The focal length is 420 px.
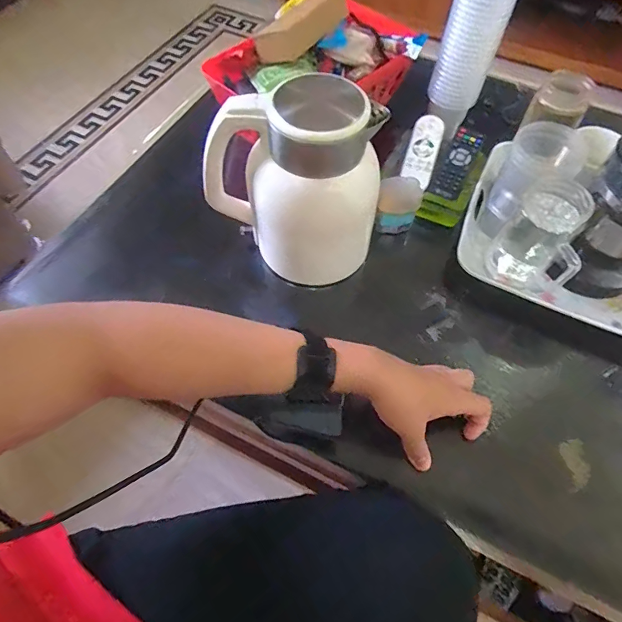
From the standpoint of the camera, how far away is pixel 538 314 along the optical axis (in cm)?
59.7

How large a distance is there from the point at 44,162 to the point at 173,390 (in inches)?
47.94

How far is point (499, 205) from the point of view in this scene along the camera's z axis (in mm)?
591

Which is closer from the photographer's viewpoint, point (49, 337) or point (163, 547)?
point (49, 337)

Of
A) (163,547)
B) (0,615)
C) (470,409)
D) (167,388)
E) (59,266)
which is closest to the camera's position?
(0,615)

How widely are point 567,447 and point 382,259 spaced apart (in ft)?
1.130

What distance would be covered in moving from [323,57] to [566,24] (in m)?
1.298

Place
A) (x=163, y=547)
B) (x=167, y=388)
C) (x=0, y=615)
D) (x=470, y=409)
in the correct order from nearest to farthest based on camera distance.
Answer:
(x=0, y=615)
(x=167, y=388)
(x=163, y=547)
(x=470, y=409)

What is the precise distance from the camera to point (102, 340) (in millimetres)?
328

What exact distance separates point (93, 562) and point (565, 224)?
2.022 ft

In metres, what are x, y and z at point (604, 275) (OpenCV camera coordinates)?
(0.380, -0.046, 0.543)

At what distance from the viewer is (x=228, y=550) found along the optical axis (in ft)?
1.344

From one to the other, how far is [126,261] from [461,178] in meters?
0.517

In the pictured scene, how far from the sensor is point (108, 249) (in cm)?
61.9

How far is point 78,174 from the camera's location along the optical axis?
1258mm

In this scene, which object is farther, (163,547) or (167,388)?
(163,547)

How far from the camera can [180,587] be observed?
397 millimetres

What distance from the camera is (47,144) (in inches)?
50.13

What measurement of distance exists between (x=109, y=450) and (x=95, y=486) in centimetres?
7.5

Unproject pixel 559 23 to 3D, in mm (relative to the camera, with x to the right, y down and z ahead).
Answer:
(849, -981, 1434)

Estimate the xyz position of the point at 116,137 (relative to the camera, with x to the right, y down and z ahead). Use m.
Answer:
(-0.606, -0.542, 1.310)

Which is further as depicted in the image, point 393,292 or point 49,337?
point 393,292

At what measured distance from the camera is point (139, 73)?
142.3 centimetres
